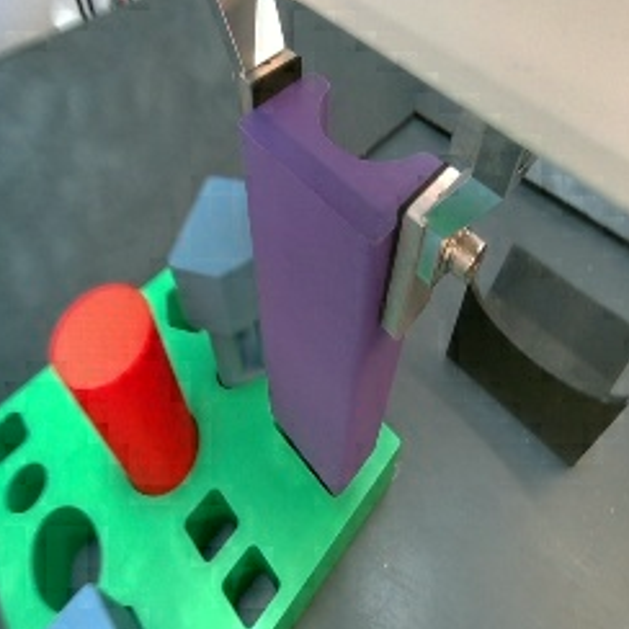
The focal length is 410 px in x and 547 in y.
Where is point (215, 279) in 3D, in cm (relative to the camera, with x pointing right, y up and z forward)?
(-5.5, 1.4, 22.2)

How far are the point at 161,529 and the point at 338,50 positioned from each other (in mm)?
438

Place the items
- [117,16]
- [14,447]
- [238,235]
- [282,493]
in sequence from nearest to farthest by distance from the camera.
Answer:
[238,235]
[282,493]
[14,447]
[117,16]

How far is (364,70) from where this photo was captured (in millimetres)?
514

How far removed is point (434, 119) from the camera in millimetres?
547

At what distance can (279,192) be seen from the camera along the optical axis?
13.3 centimetres

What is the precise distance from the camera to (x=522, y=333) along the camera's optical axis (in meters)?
0.379

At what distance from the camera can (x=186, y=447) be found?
0.861ft

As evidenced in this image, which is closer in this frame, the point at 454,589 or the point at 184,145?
the point at 454,589

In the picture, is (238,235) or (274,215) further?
(238,235)

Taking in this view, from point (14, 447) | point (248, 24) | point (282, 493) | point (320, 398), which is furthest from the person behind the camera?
point (14, 447)

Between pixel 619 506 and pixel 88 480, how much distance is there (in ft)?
1.277

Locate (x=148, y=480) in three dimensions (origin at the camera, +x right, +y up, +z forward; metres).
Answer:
(-0.105, -0.079, 0.250)

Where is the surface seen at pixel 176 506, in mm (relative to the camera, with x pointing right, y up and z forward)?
(-90, -94, 260)

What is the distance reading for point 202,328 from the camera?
253 mm

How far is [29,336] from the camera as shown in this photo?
1.103ft

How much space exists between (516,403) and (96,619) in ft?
1.033

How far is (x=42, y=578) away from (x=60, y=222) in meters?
0.216

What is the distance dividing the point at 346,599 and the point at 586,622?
6.32 inches

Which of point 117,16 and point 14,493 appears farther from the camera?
point 117,16

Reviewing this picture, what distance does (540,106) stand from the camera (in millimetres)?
62

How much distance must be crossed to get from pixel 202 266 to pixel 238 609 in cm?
18.1

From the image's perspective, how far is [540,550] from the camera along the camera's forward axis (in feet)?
0.960
